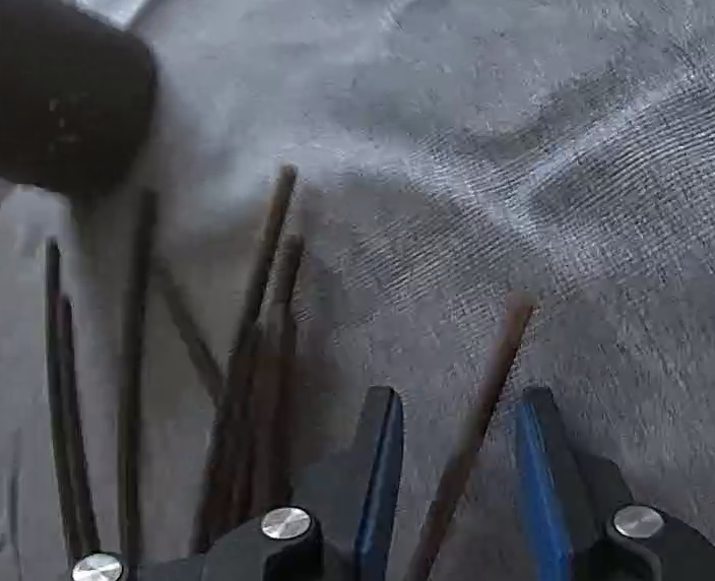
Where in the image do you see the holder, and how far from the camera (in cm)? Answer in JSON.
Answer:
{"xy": [14, 95], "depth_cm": 18.4}

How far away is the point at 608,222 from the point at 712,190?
2.3 centimetres

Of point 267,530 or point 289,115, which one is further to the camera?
point 289,115

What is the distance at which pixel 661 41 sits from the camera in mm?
118

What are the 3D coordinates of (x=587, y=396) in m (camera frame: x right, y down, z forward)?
(0.046, 0.022, 0.120)

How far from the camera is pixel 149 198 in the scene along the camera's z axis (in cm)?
21.8

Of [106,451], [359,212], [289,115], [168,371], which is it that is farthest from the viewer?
[106,451]

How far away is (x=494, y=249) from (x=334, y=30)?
0.09 metres

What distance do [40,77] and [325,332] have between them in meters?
0.14

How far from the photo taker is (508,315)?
13.0 cm

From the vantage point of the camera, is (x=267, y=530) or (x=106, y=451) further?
(x=106, y=451)

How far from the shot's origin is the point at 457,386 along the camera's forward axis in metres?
0.14

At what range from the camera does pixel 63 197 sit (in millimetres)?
266

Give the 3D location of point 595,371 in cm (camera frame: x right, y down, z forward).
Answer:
(4.8, 1.7, 12.0)

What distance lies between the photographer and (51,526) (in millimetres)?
249

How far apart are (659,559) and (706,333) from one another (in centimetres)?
5.6

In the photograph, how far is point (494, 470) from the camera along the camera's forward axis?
13.1cm

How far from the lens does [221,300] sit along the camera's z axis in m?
0.19
